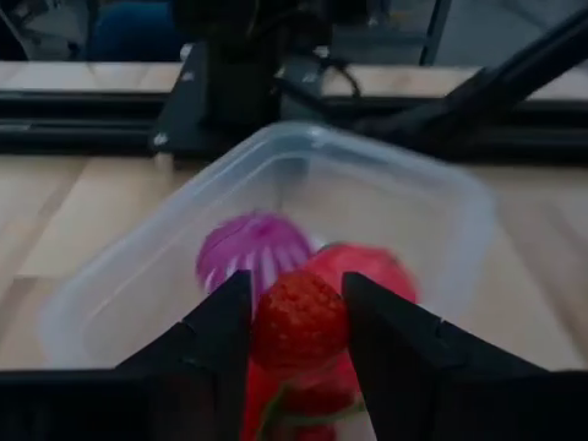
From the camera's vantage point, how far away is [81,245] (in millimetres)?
222

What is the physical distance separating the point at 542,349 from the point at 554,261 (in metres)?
0.066

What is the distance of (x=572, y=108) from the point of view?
332 millimetres

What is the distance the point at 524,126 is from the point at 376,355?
30.4 cm

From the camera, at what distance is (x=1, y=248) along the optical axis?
21.7cm

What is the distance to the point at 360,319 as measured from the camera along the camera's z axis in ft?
0.301

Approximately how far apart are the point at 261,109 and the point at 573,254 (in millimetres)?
210

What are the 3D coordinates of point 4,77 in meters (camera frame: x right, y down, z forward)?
(-0.301, -0.149, 0.386)

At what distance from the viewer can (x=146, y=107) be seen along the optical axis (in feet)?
1.052

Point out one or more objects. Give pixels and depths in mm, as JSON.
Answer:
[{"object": "striped ball", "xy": [252, 249], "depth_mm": 165}, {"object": "red strawberry", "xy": [298, 321], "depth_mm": 93}]

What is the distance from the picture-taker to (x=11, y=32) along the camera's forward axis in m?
1.586

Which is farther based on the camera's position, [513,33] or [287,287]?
[513,33]

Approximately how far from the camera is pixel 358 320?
0.307ft

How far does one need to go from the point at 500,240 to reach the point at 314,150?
12.4 cm

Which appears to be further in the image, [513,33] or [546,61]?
[513,33]

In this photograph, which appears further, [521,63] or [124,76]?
[124,76]

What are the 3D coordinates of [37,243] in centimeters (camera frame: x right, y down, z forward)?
(-15.1, 1.3, 22.1)

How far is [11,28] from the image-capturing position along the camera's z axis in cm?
158.6
